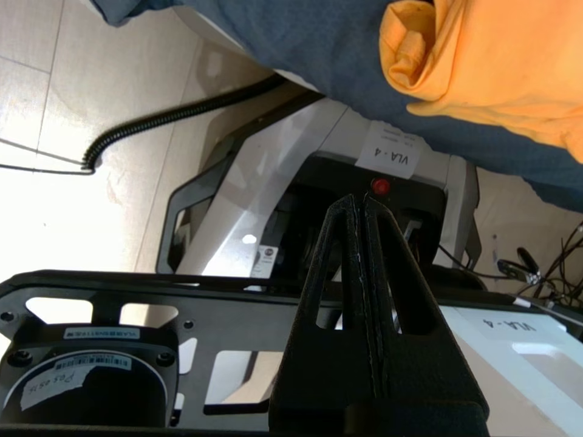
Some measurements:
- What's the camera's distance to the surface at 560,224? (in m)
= 1.160
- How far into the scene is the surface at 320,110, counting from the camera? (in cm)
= 61.3
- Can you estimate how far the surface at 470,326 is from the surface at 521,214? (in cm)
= 93.1
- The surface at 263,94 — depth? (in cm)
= 82.3
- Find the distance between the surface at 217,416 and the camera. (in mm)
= 324
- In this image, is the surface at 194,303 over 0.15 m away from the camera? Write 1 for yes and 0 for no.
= 1
